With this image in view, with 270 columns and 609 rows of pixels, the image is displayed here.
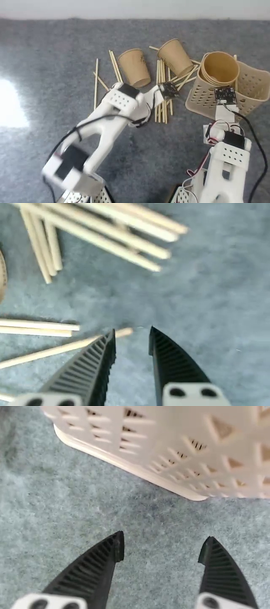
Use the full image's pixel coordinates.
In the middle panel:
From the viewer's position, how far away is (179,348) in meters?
0.106

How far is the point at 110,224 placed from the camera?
0.425 feet

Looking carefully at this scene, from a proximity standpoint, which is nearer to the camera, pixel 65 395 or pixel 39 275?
pixel 65 395

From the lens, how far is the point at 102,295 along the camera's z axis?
0.491 ft

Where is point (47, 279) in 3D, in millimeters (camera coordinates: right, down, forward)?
(-66, -20, 146)

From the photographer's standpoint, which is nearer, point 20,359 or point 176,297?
point 176,297

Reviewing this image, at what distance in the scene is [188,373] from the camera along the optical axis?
0.287 feet

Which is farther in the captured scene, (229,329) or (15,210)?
(229,329)

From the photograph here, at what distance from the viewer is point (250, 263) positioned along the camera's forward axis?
0.437 feet

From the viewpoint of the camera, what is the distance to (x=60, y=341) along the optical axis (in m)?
0.167

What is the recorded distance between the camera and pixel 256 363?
0.528 ft

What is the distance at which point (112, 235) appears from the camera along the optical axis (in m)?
0.130

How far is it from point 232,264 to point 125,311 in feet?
0.280

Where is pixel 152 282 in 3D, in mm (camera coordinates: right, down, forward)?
(14, -17, 143)

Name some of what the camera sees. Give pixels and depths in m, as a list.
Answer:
- single chopstick (63, 349): 0.165 m

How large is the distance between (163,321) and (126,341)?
3.6cm

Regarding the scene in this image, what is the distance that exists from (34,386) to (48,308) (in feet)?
0.284

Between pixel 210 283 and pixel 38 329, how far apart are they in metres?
0.145
